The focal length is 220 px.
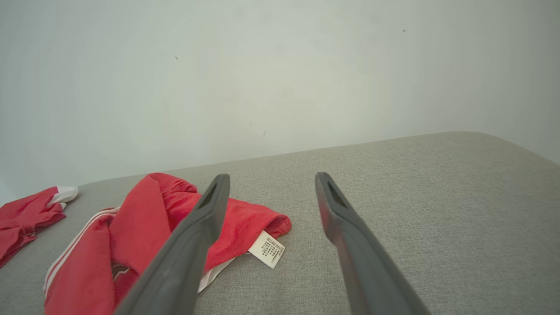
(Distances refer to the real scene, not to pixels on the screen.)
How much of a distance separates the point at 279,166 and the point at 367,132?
0.34 m

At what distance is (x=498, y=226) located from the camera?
0.696 ft

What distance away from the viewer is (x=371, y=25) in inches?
19.66

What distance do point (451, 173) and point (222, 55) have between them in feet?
1.84

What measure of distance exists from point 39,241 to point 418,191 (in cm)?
59.3

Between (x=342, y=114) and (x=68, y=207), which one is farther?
(x=342, y=114)

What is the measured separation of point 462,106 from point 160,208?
732 millimetres

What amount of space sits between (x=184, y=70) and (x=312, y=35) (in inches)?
13.69

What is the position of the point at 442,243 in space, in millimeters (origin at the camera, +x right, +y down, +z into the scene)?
(162, 69, 208)

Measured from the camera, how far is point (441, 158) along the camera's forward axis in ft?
1.12

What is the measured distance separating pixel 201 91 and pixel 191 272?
625 millimetres

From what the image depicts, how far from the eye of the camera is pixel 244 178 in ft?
1.29

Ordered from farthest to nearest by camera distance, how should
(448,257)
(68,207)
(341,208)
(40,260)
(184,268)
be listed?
(68,207), (40,260), (448,257), (341,208), (184,268)

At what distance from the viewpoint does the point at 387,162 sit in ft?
1.16

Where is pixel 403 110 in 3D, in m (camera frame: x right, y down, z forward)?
(0.334, -0.171, 0.577)

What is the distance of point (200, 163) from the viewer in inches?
27.72

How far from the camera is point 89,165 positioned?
747 millimetres

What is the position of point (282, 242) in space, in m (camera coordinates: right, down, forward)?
(0.003, 0.078, 0.245)

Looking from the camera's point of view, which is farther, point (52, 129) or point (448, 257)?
point (52, 129)

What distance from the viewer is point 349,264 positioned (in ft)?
0.24

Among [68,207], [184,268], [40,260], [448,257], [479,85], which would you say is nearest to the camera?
[184,268]

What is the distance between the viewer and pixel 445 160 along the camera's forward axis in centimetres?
33.5
